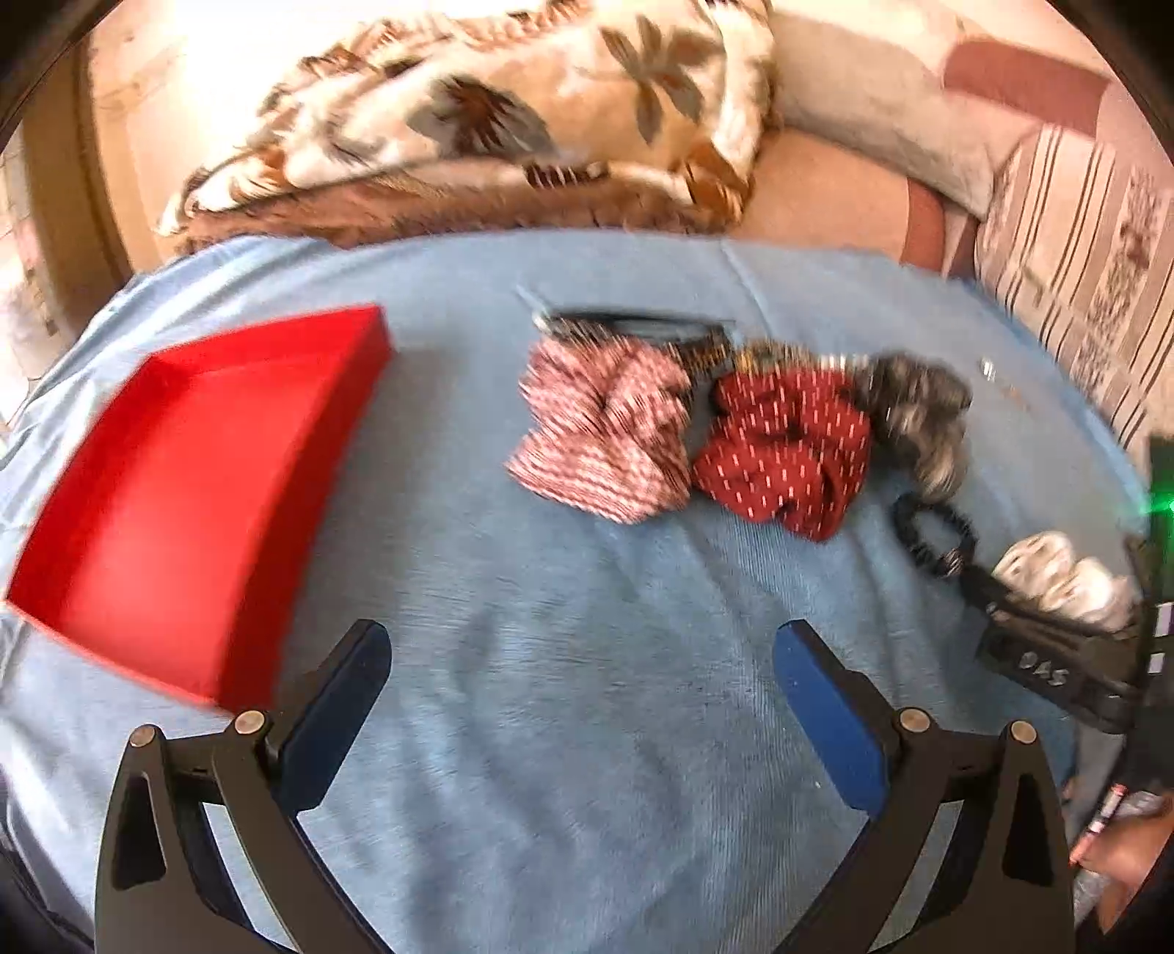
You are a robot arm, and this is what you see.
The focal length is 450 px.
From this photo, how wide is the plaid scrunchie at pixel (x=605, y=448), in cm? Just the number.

6.5

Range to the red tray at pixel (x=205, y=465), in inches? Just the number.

7.6

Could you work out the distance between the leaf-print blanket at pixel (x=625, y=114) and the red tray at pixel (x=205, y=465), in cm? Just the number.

46.4

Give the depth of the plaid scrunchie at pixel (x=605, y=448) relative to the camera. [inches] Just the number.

6.9

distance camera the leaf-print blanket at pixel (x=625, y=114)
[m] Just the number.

0.328

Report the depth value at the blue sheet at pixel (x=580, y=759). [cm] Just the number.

12.4

